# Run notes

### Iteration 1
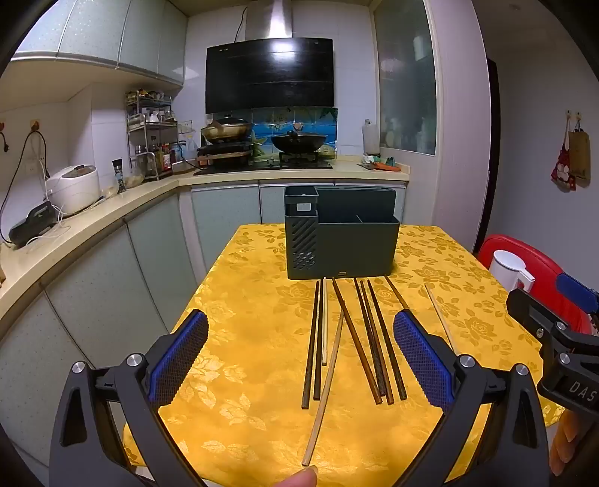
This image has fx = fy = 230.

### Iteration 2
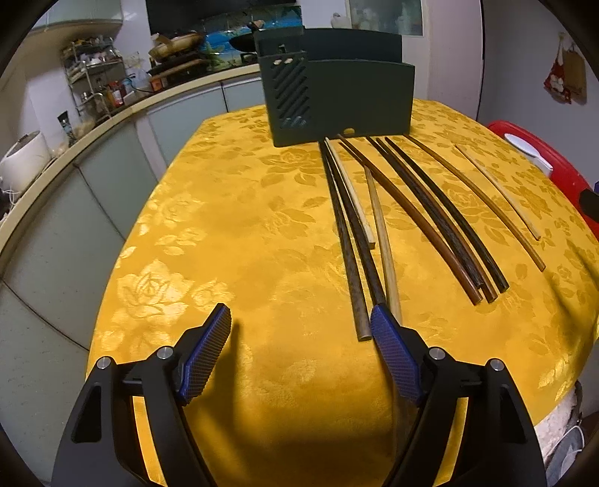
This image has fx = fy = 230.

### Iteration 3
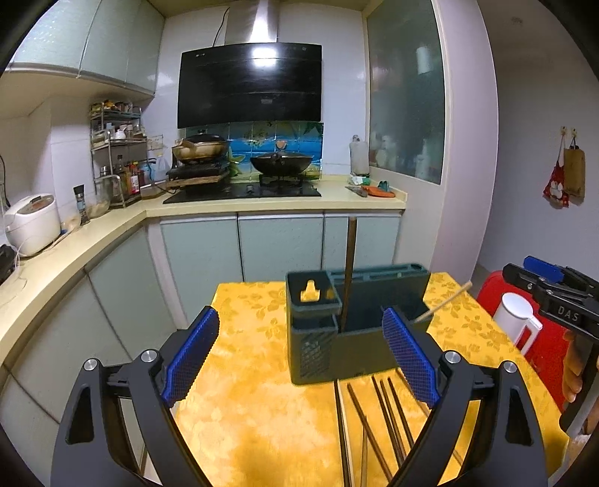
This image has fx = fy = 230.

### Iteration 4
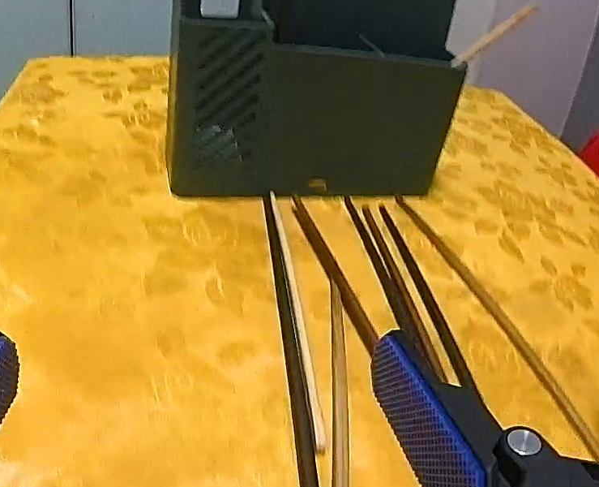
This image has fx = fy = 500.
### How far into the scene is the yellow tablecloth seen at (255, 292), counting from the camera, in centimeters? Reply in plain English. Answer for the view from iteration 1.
I'd say 40.5 cm.

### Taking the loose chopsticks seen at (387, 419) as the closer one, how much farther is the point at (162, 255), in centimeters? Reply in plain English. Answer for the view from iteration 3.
Estimated 71.6 cm.

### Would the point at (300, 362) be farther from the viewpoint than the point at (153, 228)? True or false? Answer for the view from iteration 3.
False

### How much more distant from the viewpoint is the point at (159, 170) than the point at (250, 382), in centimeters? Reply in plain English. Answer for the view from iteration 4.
13.0 cm.

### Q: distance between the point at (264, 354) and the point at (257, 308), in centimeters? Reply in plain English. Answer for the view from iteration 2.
About 3.0 cm apart.

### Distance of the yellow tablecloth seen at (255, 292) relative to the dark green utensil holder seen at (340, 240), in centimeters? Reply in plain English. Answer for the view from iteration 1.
It comes to 18.0 cm.

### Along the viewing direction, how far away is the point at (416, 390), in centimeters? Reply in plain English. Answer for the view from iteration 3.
That's 6.8 cm.

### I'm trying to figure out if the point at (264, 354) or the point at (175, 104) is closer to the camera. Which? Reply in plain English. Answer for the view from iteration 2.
Going with the point at (264, 354).

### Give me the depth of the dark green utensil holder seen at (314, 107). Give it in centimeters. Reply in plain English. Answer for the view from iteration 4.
32.2 cm.

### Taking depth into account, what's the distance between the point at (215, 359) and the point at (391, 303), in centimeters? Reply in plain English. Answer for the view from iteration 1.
Roughly 29.0 cm in a straight line.

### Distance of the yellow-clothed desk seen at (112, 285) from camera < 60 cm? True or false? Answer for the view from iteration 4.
True

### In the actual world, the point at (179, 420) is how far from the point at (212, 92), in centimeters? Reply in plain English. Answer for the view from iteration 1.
That's roughly 163.2 cm.

